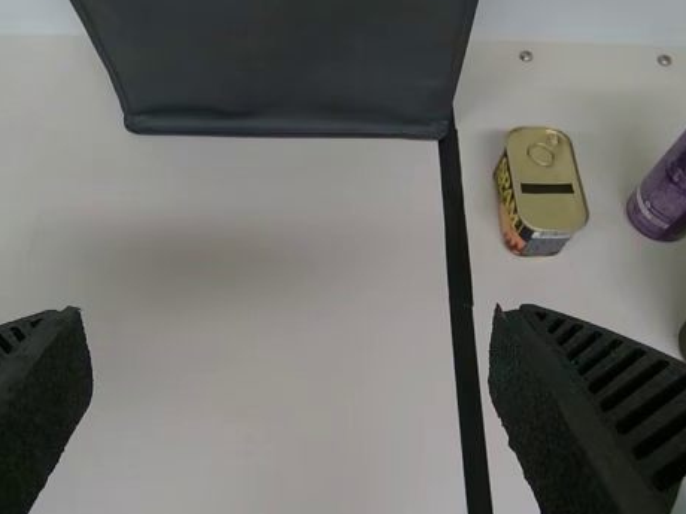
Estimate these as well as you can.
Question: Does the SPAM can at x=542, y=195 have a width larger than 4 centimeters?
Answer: Yes.

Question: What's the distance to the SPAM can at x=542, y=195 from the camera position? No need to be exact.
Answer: Roughly 46 centimeters.

